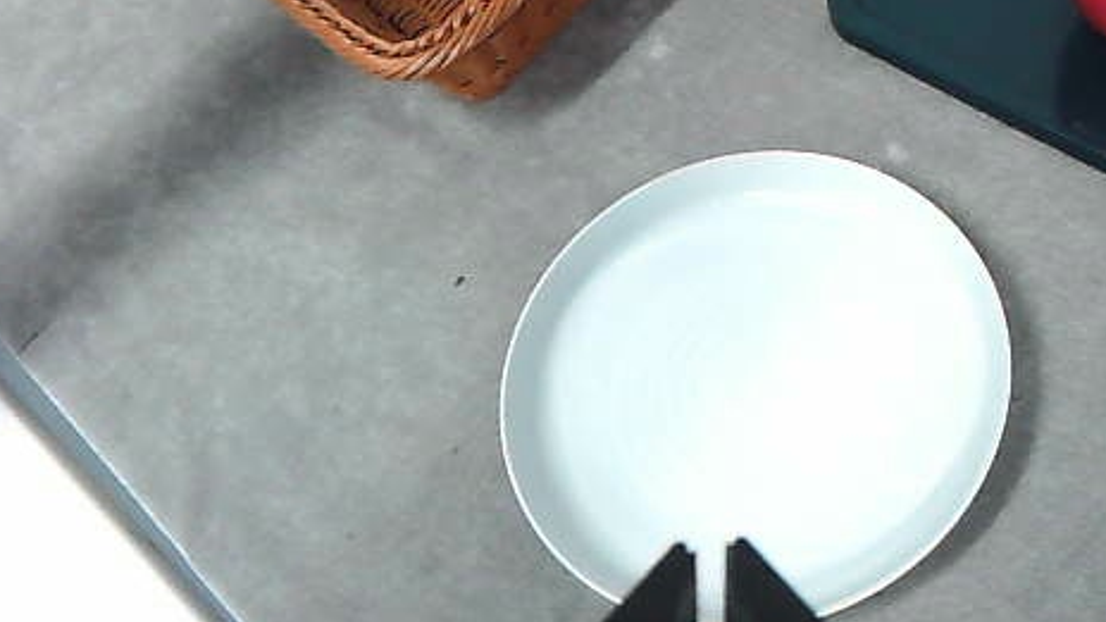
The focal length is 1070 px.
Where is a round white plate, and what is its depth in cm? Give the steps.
Pixel: (763, 356)
Endpoints: (502, 421), (1010, 353)
Apparent size = sqrt((1010 - 502)^2 + (421 - 353)^2) = 513 px
True size: about 18.4 cm
Distance from the camera = focal length * true size / apparent size = 1070 * 18.4 / 513 = 38.4 cm
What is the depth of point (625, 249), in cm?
43.1
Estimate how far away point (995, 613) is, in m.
0.343
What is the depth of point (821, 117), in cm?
44.8
